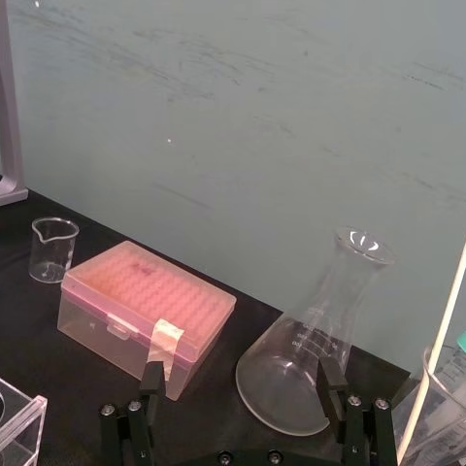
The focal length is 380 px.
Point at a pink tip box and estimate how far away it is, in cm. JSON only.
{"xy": [118, 296], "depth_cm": 28.4}
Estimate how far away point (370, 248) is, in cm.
25.6
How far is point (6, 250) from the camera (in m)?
0.37
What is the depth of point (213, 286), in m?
0.33
